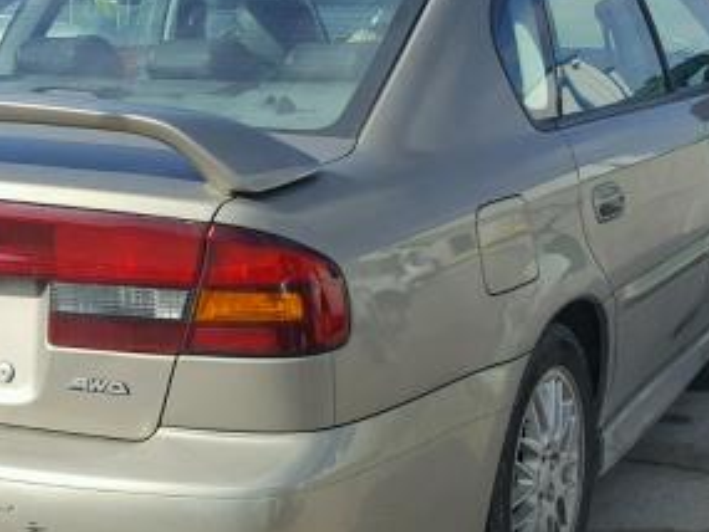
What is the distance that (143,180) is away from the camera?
8.71ft

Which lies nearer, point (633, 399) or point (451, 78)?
point (451, 78)

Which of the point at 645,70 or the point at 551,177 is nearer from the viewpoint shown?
the point at 551,177

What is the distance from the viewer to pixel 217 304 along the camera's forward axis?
258cm

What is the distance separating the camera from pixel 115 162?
2749mm

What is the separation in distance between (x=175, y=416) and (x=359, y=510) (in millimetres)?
370

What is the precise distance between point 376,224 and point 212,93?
0.72 meters

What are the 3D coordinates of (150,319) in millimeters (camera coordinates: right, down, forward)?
(-353, 92, 2604)

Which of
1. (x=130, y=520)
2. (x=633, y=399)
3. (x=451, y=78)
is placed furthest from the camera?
(x=633, y=399)

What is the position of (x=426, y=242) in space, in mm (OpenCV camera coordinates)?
(136, -45, 2886)

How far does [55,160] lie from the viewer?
2.77 m

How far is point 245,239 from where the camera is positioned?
8.46 ft

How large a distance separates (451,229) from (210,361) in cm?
62

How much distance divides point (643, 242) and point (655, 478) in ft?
2.95

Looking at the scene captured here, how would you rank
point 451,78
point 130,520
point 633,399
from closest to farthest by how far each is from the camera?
point 130,520, point 451,78, point 633,399

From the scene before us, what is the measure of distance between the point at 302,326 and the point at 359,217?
10.7 inches

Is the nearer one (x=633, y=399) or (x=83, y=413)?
(x=83, y=413)

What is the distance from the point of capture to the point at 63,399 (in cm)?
266

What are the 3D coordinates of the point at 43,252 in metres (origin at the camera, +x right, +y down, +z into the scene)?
(-0.54, -0.02, 2.61)

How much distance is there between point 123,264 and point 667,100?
7.13ft

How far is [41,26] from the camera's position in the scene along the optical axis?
3793 mm

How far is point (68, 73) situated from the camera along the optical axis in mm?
3545

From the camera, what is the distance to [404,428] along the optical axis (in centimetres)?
278
